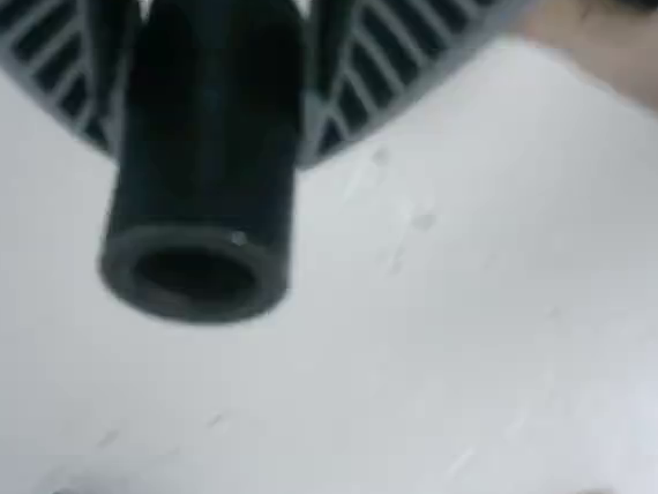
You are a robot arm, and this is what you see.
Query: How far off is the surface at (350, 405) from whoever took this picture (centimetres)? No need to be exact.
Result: 26 cm, roughly.
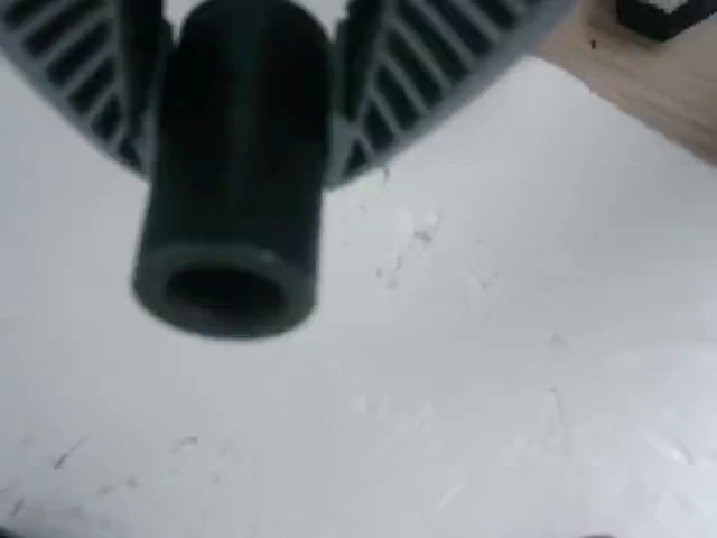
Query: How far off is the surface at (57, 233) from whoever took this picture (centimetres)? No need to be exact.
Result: 23 cm, roughly.
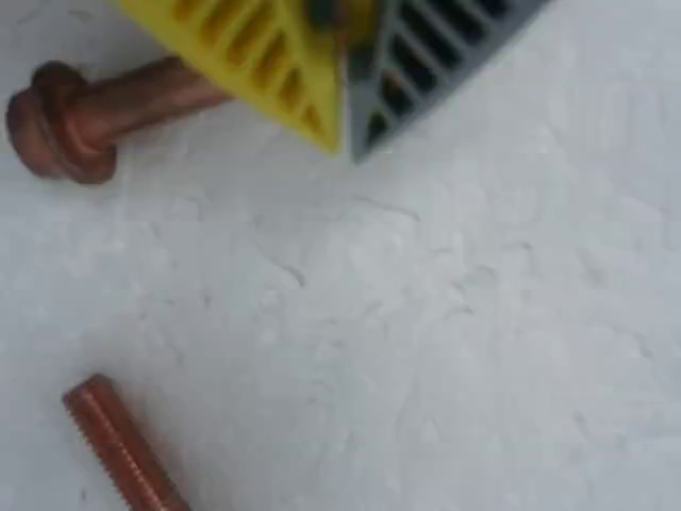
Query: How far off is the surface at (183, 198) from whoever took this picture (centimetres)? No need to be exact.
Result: 14 cm, roughly.
